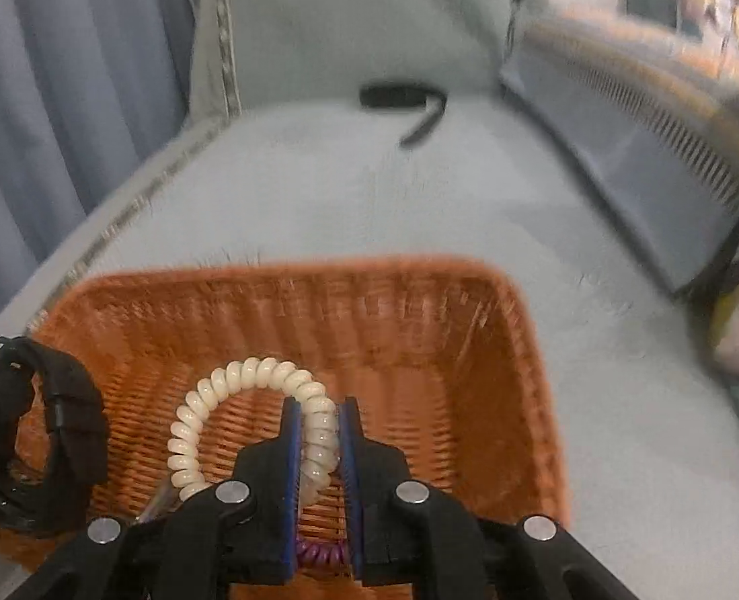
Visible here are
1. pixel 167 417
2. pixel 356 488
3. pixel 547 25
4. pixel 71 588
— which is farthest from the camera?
pixel 547 25

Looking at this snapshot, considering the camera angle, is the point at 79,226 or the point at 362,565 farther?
the point at 79,226

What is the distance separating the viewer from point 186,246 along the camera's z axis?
15.61 inches

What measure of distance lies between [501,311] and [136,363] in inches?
9.46

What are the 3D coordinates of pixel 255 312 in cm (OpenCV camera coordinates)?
(-6.8, 0.7, 24.1)

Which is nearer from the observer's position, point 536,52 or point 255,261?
point 255,261

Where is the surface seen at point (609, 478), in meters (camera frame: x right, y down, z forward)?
(0.141, 0.099, 0.193)

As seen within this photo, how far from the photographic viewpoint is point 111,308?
0.247 metres

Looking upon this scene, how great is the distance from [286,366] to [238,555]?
0.076 meters

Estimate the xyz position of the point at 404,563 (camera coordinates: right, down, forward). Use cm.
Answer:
(0.8, 4.9, 6.6)

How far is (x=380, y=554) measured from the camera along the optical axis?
2.63 inches

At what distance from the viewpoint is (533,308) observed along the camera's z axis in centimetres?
30.0

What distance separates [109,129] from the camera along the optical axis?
0.629 m

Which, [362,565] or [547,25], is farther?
[547,25]

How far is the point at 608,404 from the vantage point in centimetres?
23.2

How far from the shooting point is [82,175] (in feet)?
1.959

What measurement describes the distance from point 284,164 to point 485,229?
12.08 inches

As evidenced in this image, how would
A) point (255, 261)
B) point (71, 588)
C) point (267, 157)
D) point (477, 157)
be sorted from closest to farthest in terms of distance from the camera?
1. point (71, 588)
2. point (255, 261)
3. point (477, 157)
4. point (267, 157)

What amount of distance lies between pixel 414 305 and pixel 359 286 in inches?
1.29

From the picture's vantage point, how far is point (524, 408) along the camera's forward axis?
15.9 centimetres

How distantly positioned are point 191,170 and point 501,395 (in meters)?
0.587

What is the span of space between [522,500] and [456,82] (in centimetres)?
90.1

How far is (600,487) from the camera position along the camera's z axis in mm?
190
